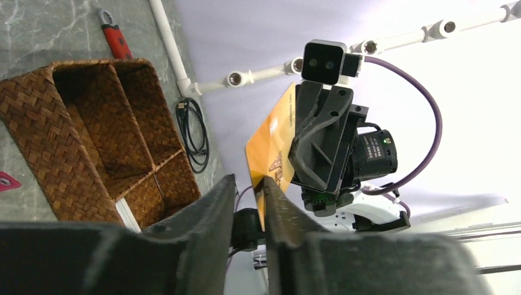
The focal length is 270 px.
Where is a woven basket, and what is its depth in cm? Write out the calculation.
Pixel: (85, 115)
Opposite edges: (31, 169), (171, 117)
Apparent span = sqrt((171 - 31)**2 + (169 - 117)**2) = 149 px
Physical span ~ 19.2 cm
Depth = focal length * physical span / apparent span = 270 * 19.2 / 149 = 34.8 cm
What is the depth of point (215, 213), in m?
0.089
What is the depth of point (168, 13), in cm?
69.8
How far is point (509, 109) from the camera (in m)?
0.761
